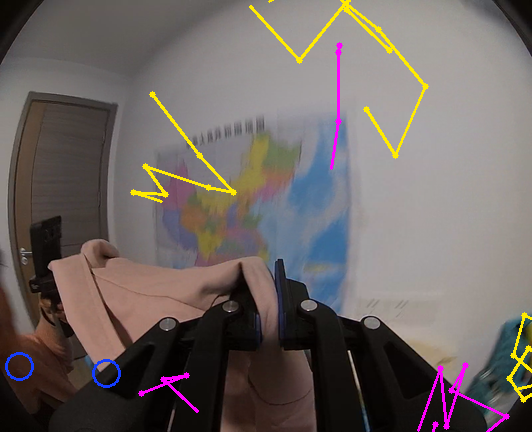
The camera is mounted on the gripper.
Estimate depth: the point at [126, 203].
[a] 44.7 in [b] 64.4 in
a
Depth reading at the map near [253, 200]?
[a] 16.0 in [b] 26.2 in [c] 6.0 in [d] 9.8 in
b
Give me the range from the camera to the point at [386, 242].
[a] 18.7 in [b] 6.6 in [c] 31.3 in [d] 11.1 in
a
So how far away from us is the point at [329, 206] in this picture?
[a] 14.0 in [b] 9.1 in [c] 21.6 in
c
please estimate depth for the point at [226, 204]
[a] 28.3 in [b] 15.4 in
a
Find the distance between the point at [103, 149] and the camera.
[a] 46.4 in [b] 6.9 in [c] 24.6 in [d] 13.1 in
a
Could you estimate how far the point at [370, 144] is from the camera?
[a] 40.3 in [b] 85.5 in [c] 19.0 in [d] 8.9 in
c
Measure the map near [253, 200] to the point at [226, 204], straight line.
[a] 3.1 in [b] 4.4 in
b
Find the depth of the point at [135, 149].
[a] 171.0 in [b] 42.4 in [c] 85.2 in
b
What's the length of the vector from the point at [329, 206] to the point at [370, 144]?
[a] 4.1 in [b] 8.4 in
b
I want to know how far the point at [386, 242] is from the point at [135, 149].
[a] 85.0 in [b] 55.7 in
b
